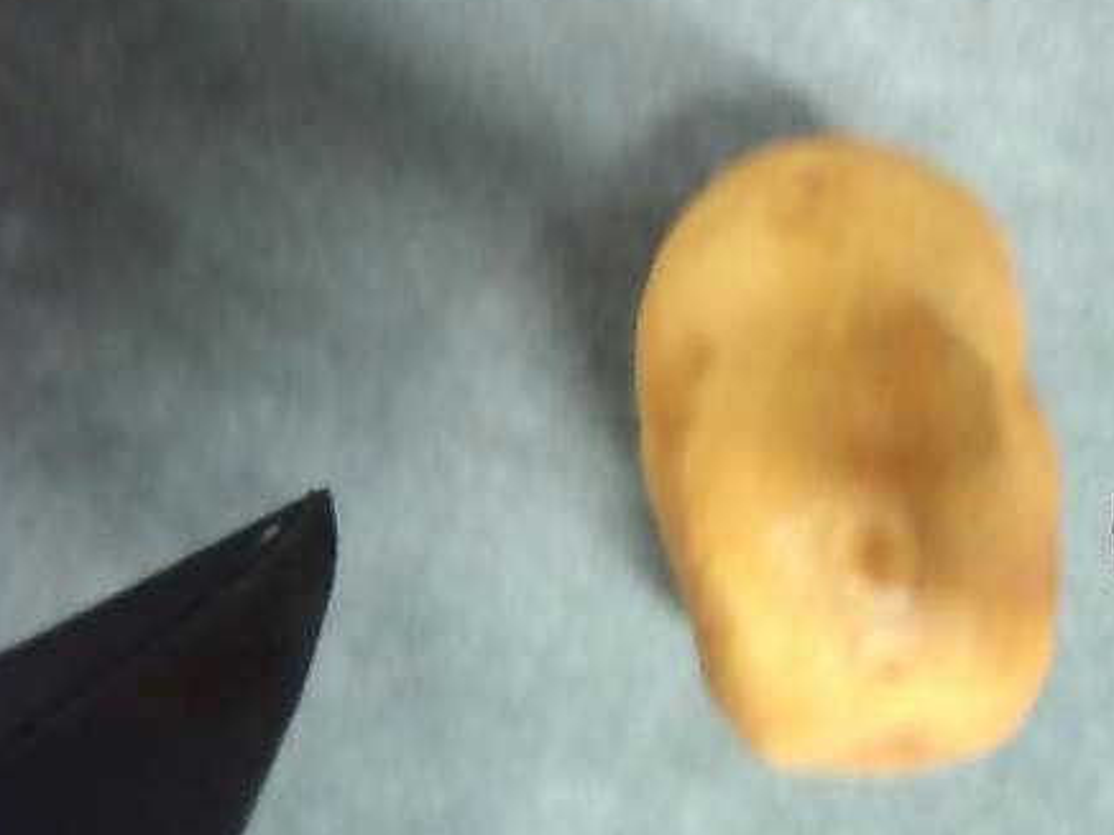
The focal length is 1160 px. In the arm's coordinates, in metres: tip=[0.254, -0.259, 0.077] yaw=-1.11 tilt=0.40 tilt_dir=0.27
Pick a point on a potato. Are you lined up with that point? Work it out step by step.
Potato: pixel (852, 455)
Going straight down, the gripper lands at: (718, 501)
Error right in the picture ≈ 0.017 m
Error up in the picture ≈ 0.006 m
Picture right, in the arm's axes = (cos(yaw), sin(yaw)) = (cos(-1.11), sin(-1.11)) = (0.445, -0.896)
Picture up, in the arm's axes = (-sin(yaw), cos(yaw)) = (0.896, 0.445)
Move = error right * picture right + error up * picture up = 0.017 * (0.445, -0.896) + 0.006 * (0.896, 0.445) = (0.013, -0.013) m
New position = tip + move = (0.254, -0.259) + (0.013, -0.013) = (0.267, -0.272) m
Length of the move = sqrt(0.013^2 + (-0.013)^2) = 0.018 m
Lined up (within 0.02 m)? 0.018 < 0.02, so yes
